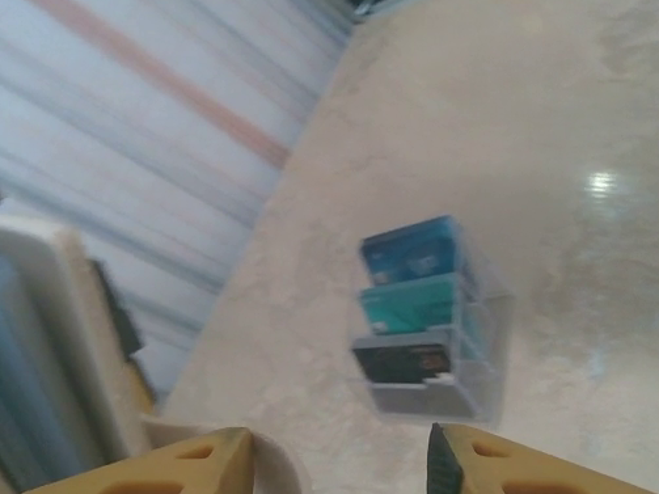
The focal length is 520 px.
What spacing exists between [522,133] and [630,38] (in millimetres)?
99

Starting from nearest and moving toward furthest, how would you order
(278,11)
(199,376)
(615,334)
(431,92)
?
(615,334), (431,92), (199,376), (278,11)

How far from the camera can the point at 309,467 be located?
0.430 m

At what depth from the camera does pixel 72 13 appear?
65.8 cm

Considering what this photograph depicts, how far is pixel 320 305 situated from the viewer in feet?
1.735

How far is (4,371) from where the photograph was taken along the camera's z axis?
0.082m

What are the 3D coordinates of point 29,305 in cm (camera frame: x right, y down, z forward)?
(-5.0, 1.0, 8.6)

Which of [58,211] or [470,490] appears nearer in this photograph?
[470,490]

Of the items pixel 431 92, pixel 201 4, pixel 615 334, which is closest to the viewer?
pixel 615 334

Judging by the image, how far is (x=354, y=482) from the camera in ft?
1.257

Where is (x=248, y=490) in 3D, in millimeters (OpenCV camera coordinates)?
(-14, 43, 90)

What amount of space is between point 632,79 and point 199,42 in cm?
58.0

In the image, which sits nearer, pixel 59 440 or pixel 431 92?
pixel 59 440

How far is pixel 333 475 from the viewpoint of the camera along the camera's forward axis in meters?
0.404

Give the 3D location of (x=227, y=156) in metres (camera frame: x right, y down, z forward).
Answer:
(-0.153, -0.136, 0.785)

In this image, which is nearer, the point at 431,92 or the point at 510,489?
the point at 510,489

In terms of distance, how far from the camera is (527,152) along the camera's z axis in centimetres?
40.6

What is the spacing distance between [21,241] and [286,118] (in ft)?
2.525

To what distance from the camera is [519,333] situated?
1.099 ft

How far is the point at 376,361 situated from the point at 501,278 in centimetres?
10.4

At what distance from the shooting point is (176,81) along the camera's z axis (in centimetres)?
73.5

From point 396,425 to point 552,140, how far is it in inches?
9.67

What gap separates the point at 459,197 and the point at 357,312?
0.454 ft
